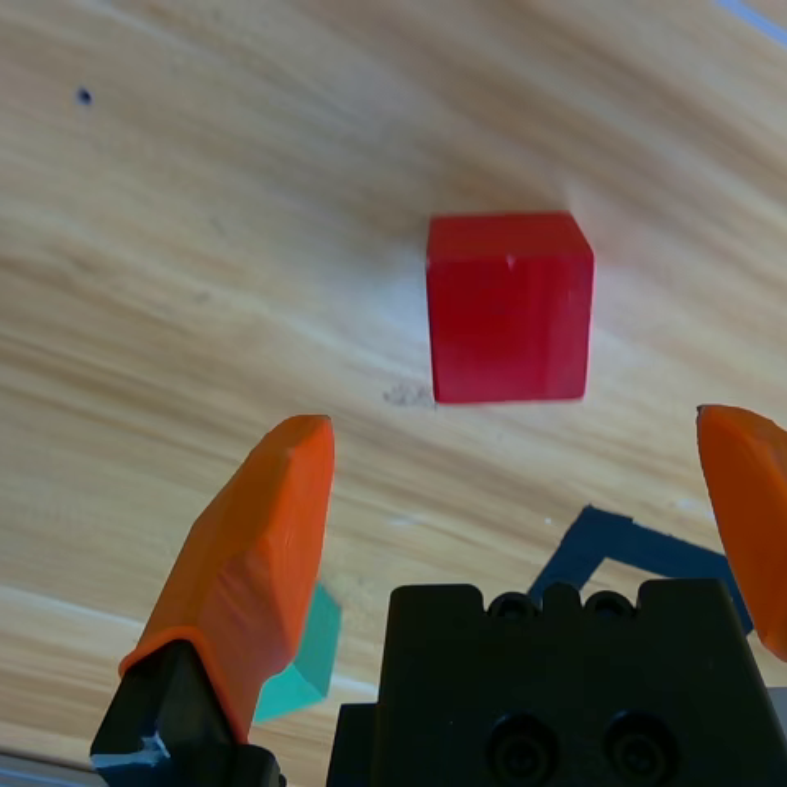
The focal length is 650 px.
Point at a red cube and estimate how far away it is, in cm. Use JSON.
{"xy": [509, 309], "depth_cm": 15.5}
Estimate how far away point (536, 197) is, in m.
0.183
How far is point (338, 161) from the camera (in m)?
0.176
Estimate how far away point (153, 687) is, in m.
0.075
